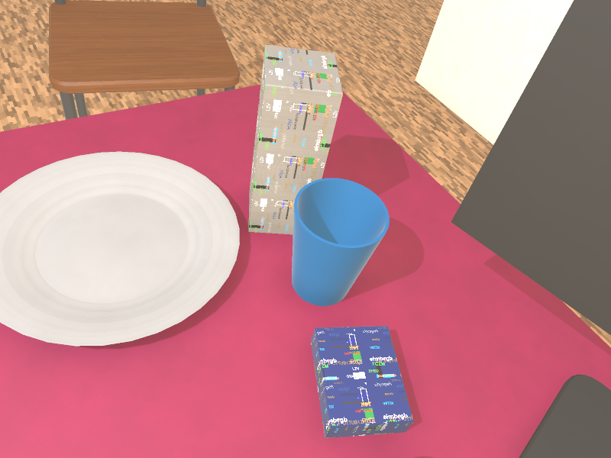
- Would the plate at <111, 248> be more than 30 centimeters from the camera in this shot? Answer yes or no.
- Yes.
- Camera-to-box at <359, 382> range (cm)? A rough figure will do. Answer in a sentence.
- The z-distance from the camera to the box at <359, 382> is 43 centimeters.
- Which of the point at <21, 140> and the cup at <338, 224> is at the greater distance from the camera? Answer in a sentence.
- Seen from the camera, of the point at <21, 140> and the cup at <338, 224> the further one is the point at <21, 140>.
